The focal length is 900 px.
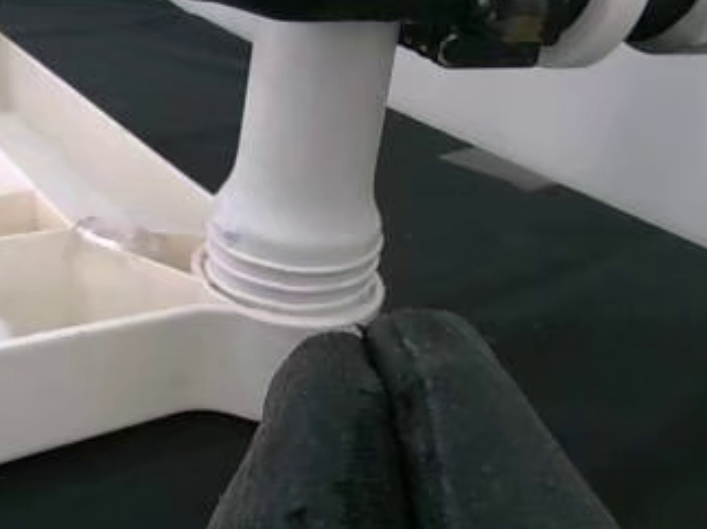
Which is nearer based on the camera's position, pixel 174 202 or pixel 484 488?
pixel 484 488

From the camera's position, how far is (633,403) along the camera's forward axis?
0.345 meters

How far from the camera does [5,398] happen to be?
0.223m

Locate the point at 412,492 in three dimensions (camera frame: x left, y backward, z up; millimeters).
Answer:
(-4, -69, -18)

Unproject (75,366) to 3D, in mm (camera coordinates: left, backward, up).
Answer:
(74, -232, -27)

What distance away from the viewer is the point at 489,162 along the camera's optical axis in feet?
1.776

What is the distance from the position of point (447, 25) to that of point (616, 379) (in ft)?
0.626

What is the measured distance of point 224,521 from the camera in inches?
2.73

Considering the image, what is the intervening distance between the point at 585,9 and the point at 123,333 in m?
0.148

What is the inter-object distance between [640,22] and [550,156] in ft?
0.929

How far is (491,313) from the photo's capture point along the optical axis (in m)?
0.380

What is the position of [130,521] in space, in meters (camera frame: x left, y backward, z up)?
(0.058, -0.229, -0.067)

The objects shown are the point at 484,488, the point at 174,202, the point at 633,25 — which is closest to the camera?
the point at 484,488

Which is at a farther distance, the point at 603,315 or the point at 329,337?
the point at 603,315

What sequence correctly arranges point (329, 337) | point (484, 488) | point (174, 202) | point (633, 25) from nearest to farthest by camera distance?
point (484, 488) → point (329, 337) → point (633, 25) → point (174, 202)

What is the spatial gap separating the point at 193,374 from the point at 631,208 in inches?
12.79

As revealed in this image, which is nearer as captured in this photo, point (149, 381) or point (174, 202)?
point (149, 381)

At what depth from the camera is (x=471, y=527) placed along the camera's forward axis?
2.48 inches

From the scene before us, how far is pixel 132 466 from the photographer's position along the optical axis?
0.806ft

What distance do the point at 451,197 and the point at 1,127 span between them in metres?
0.237

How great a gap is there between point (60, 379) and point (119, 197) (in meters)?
0.162

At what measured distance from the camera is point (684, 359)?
0.381 meters

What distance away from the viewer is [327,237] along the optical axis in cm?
25.9
